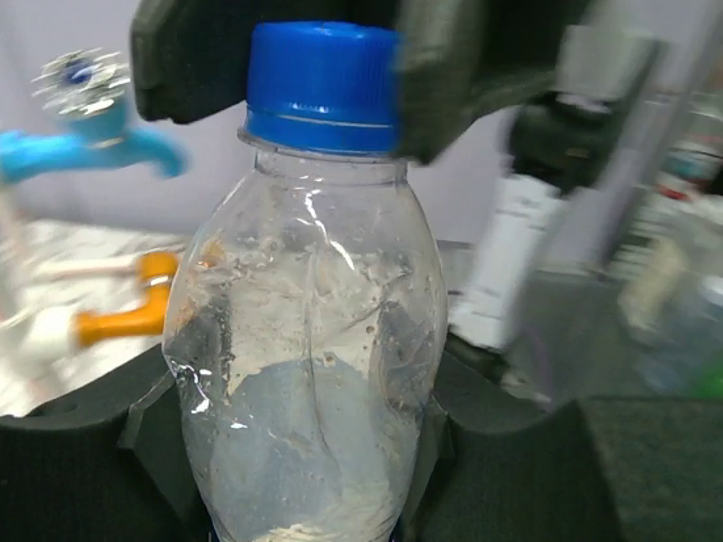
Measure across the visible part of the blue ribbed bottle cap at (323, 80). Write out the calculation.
True size ≈ 1.8 cm
Edges: (319, 153), (328, 22)
Size in pixels = √((328 - 319)² + (153 - 22)²) = 131 px
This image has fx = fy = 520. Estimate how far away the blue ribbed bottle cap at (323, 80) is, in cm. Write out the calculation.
Depth = focal length × true size / size in pixels = 520 × 1.8 / 131 = 7.1 cm
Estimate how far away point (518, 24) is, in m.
0.103
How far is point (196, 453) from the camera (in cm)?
8.8
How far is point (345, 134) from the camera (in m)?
0.075
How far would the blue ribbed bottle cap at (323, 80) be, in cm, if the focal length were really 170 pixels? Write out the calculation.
Depth = focal length × true size / size in pixels = 170 × 1.8 / 131 = 2.3 cm
